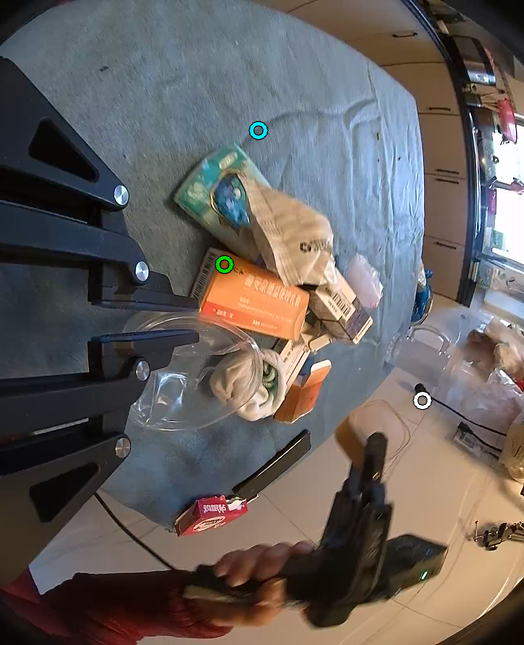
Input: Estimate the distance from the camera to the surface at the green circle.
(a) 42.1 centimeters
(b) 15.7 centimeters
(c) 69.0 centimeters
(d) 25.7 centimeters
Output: b
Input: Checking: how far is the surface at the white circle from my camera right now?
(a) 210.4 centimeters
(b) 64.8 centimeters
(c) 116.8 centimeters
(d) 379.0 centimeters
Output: b
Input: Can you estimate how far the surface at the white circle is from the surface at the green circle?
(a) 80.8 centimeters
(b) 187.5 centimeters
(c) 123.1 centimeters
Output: a
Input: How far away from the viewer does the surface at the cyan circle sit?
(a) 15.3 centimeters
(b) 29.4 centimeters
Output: a
